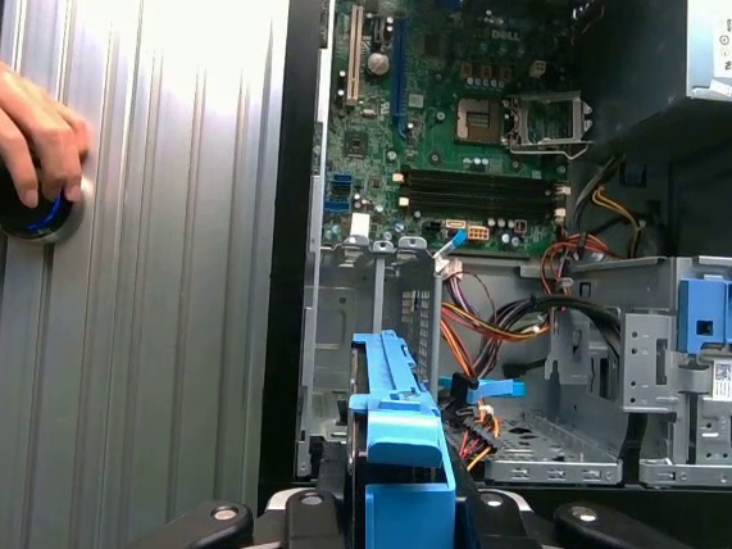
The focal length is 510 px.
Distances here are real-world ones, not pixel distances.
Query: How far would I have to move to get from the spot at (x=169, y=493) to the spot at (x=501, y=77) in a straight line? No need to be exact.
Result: about 0.47 m
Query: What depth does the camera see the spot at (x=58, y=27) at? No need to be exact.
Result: about 0.44 m
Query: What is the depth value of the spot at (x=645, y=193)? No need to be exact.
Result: about 0.48 m
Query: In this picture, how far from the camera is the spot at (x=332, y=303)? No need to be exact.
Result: about 0.45 m
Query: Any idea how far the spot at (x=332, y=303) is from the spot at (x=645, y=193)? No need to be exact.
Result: about 0.31 m
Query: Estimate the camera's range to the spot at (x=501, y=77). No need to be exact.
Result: about 0.45 m
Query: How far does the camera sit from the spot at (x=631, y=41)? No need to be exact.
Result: about 0.39 m
